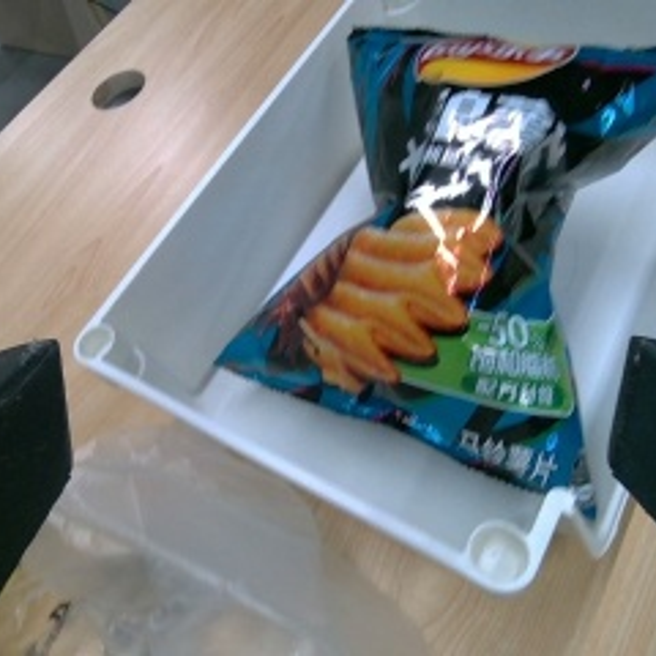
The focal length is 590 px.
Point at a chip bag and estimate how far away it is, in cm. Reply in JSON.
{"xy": [408, 334], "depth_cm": 21.0}
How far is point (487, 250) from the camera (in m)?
0.20
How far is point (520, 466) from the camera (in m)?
0.21
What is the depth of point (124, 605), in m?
0.26
